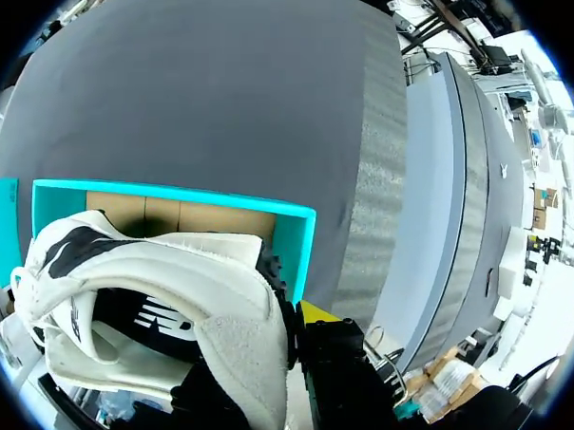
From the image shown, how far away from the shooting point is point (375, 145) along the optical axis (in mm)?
337

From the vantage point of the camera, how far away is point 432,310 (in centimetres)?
47.9

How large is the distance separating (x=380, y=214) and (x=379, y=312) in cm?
56.7

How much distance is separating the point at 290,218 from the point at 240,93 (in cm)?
21.9

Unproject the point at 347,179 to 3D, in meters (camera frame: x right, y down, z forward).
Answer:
(0.102, -0.060, 0.327)

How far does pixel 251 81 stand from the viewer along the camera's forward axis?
27.4 cm

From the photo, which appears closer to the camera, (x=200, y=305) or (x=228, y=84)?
(x=200, y=305)

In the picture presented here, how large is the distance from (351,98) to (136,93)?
1.281ft

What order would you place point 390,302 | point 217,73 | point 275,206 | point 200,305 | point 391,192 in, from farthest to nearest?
point 390,302, point 391,192, point 217,73, point 275,206, point 200,305

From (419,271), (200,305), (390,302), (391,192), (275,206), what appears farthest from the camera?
(390,302)

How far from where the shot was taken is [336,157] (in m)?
0.319

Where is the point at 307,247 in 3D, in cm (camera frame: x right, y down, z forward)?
(1.8, 2.8, 17.4)

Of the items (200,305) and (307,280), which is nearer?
(200,305)

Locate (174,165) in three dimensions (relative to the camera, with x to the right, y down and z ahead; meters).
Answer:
(-0.170, -0.077, 0.264)

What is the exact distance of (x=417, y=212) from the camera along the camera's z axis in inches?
23.61

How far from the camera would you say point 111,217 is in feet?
0.781

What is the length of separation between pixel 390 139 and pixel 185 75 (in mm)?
397

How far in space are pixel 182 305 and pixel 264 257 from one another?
0.060 metres

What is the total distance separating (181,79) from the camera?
247mm

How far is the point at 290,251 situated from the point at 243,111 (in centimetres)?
22.3

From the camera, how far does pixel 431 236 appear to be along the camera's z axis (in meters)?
0.535

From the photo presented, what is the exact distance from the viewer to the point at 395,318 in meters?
0.614
